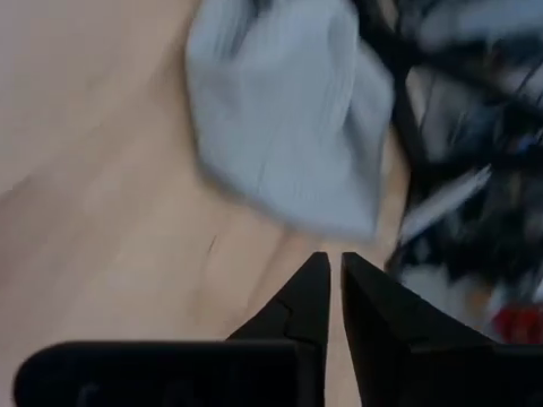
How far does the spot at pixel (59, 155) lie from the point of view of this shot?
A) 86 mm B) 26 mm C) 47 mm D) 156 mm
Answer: D) 156 mm
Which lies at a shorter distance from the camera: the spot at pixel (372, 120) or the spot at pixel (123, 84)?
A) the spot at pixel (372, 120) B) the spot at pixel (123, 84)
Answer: B) the spot at pixel (123, 84)
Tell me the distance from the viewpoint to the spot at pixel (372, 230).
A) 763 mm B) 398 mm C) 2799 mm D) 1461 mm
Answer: B) 398 mm
